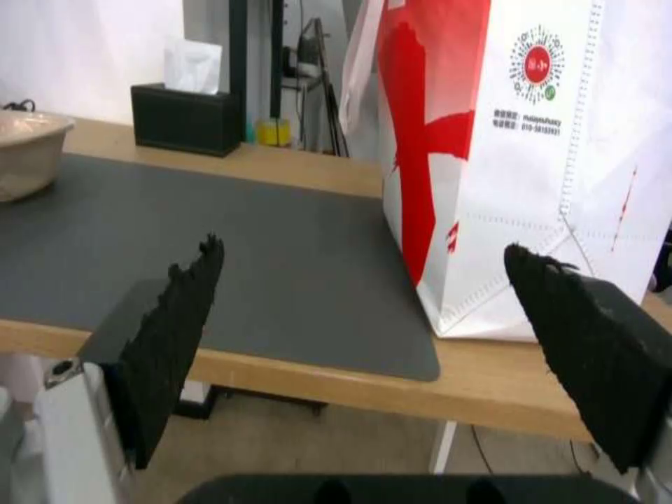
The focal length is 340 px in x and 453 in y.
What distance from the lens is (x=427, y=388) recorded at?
300 mm

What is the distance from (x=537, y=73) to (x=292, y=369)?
28.1 centimetres

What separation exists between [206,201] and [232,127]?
29.3 cm

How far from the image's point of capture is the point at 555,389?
314mm

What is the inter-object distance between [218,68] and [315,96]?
1652mm

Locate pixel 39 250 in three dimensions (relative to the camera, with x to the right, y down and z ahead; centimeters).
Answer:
(-33.8, -0.5, 38.5)

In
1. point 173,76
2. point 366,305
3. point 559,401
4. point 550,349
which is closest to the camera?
point 550,349

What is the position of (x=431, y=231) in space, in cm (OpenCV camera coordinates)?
(9.3, -1.8, 33.4)

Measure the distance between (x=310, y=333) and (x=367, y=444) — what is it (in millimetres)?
1022

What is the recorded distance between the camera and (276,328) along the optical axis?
1.096 feet

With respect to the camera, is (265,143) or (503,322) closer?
(503,322)

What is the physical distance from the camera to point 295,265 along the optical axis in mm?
426

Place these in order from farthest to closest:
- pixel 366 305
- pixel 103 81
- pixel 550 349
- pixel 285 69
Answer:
pixel 285 69 → pixel 103 81 → pixel 366 305 → pixel 550 349

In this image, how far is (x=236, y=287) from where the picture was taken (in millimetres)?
377

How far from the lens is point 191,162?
70.3cm

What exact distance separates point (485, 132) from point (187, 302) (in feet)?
0.899

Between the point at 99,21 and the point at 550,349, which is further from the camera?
the point at 99,21

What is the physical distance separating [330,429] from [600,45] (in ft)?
3.899

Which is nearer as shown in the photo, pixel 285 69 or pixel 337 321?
pixel 337 321

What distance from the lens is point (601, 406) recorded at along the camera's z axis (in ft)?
0.281

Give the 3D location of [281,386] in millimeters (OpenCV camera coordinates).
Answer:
(-49, 88, 306)

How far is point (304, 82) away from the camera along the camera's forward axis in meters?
1.969

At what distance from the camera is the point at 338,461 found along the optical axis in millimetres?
1173
